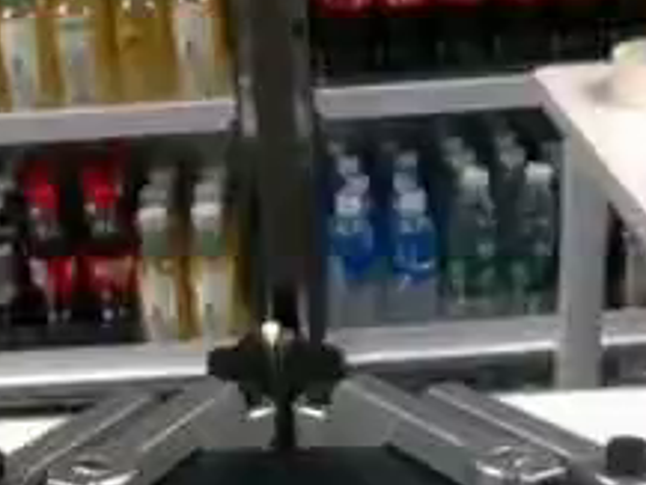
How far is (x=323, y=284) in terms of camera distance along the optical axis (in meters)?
1.277

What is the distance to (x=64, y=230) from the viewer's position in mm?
1263

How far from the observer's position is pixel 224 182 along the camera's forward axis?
1357mm

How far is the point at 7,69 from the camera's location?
1.188 metres

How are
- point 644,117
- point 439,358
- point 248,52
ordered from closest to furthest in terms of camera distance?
1. point 644,117
2. point 248,52
3. point 439,358

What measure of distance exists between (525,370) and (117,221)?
1.847ft

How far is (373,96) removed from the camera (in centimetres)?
120.0

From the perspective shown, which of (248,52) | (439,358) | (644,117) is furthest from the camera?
(439,358)

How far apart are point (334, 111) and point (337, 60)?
0.066 metres

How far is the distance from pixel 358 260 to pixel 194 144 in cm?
31.9

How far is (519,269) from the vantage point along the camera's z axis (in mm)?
1322

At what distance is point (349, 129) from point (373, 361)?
354mm

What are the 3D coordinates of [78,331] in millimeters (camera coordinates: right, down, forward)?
(-329, 118, 1315)

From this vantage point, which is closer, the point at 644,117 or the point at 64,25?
the point at 644,117

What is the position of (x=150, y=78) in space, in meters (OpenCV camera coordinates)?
(-0.217, -0.204, 1.208)

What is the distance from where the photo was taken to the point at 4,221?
1.291m

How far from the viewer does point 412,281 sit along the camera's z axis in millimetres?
1304

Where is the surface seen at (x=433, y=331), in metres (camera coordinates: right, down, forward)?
(0.141, 0.114, 1.323)

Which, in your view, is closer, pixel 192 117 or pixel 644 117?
pixel 644 117

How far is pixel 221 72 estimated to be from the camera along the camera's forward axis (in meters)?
1.205

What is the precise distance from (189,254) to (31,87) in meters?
0.299

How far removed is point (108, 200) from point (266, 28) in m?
0.333
